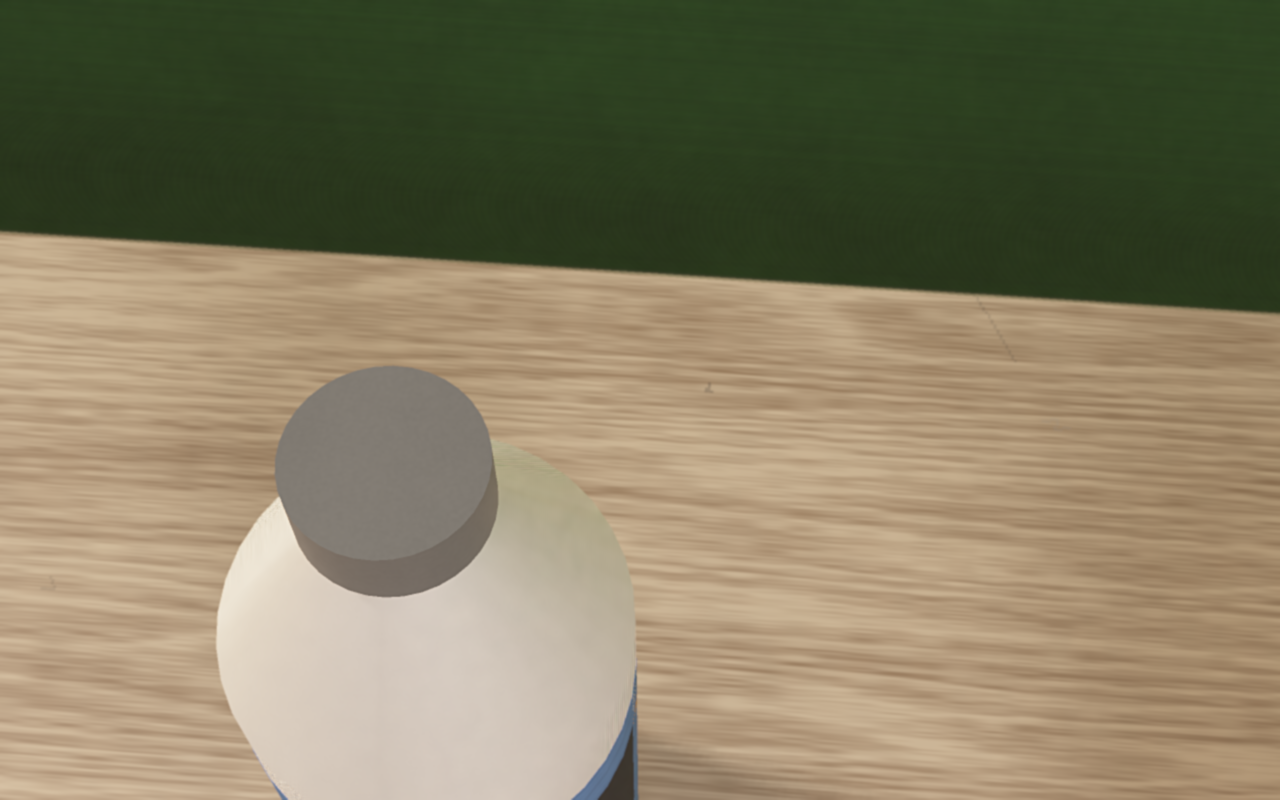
The surface at x=562, y=539 lies at roughly 30.0cm from the camera.
Of the bottle at x=428, y=611 and the surface at x=1086, y=419, the more distant from the viewpoint is the surface at x=1086, y=419.
The surface at x=1024, y=139 and the bottle at x=428, y=611 are 51.2cm apart.
